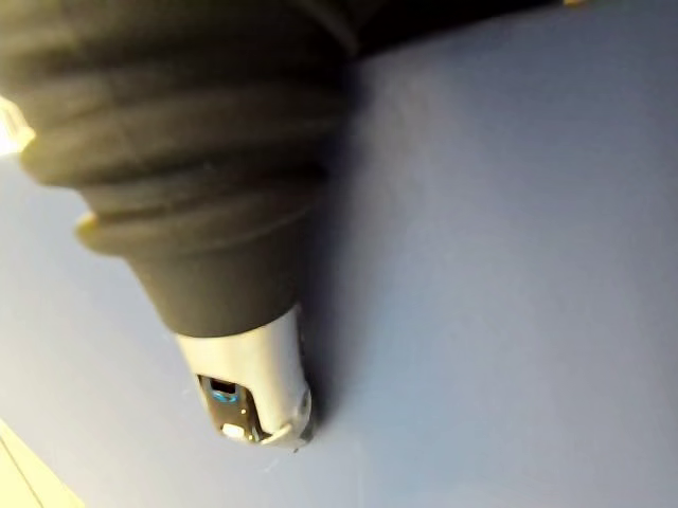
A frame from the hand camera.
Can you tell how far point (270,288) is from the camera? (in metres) approx. 0.091m
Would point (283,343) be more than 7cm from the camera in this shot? yes
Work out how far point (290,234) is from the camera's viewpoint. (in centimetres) approx. 8.6cm
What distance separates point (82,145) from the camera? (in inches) approx. 2.7in
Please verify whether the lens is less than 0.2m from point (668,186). yes
